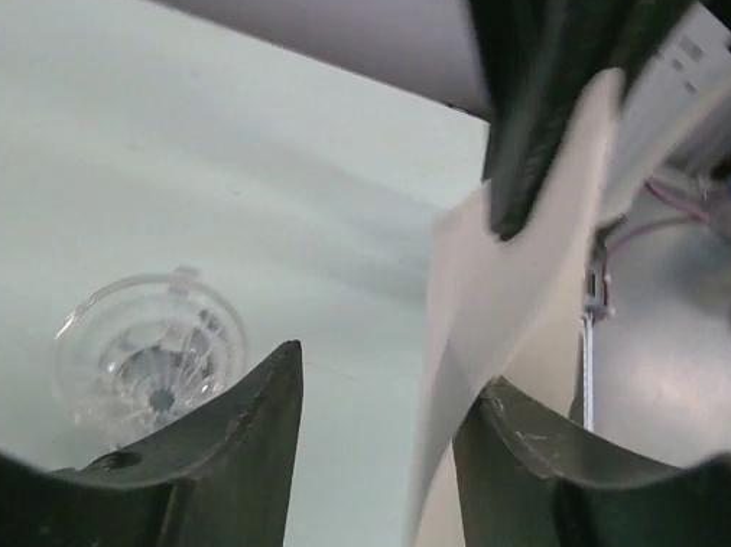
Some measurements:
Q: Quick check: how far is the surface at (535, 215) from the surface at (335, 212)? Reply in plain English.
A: A string stretched from the surface at (535, 215) to the surface at (335, 212) would measure 524 millimeters.
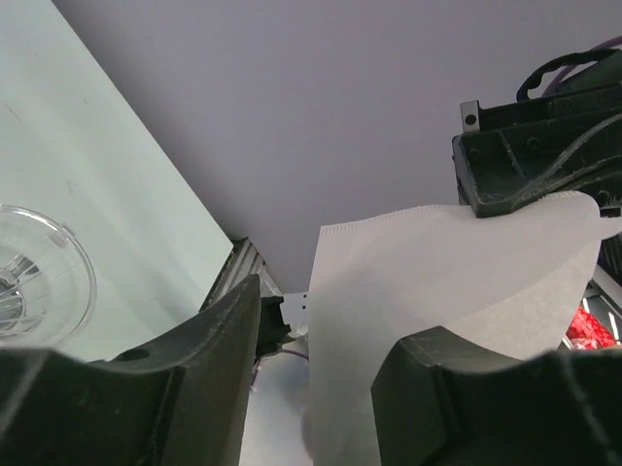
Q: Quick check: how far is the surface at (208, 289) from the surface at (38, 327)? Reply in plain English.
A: A string stretched from the surface at (208, 289) to the surface at (38, 327) would measure 447 millimeters.
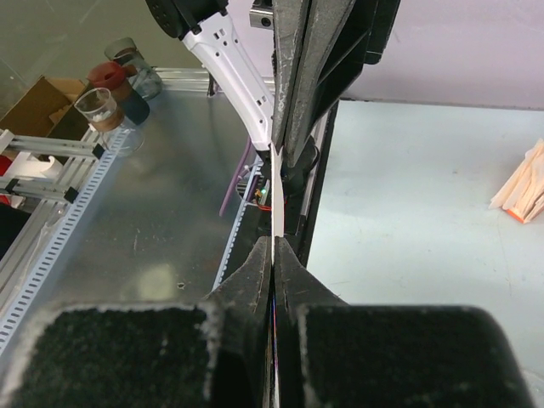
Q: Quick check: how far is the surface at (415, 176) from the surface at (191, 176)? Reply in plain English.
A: A string stretched from the surface at (415, 176) to the surface at (191, 176) would measure 450 millimeters.
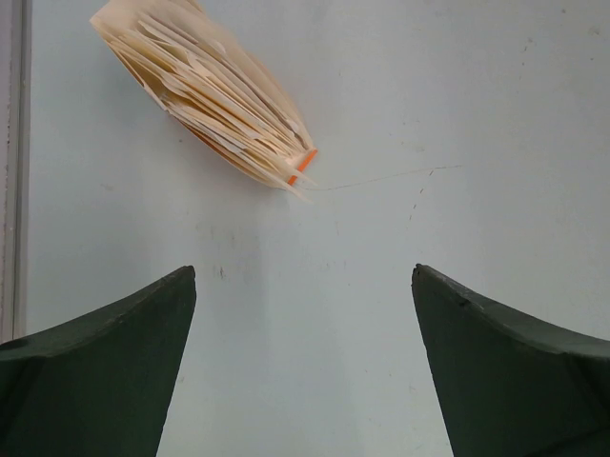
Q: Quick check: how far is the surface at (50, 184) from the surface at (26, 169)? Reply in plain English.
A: A string stretched from the surface at (50, 184) to the surface at (26, 169) would measure 30 millimeters.
